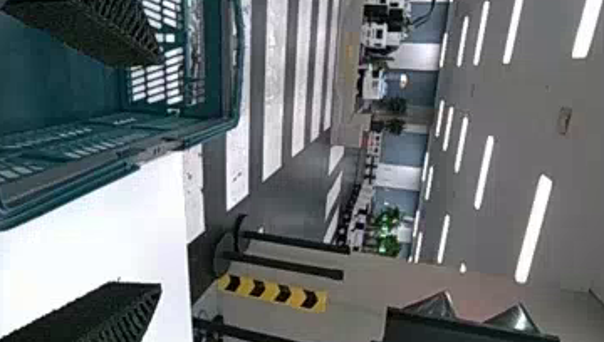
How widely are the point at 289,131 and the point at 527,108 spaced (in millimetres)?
2989

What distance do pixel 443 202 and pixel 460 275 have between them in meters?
6.725

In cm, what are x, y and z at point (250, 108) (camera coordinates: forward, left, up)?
(283.6, 39.9, 48.9)

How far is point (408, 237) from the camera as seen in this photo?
1271.0cm

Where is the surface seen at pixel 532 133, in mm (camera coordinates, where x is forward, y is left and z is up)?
(4228, -2681, 438)

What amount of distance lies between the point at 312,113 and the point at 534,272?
3.133 metres

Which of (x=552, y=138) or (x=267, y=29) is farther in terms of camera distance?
(x=552, y=138)

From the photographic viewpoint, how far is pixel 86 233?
1.408 ft

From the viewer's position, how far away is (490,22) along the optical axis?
689.9cm

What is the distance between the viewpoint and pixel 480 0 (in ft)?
26.289

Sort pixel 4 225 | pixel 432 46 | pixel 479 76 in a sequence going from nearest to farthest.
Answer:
pixel 4 225 → pixel 479 76 → pixel 432 46

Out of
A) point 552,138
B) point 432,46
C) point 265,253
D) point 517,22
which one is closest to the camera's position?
point 265,253

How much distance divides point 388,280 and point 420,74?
1221.1cm

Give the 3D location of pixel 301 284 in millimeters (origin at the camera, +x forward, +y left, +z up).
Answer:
(2620, 7, -820)

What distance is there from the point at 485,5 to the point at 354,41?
2915 millimetres

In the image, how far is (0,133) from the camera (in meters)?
0.317

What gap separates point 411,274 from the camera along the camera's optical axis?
2884 mm

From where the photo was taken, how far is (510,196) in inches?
184.68

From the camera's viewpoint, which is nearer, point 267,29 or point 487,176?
point 267,29

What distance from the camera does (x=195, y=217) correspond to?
220.2 cm

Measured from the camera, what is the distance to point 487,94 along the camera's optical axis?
6.480 m

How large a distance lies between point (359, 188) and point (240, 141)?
32.727 feet

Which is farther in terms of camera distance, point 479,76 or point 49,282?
point 479,76
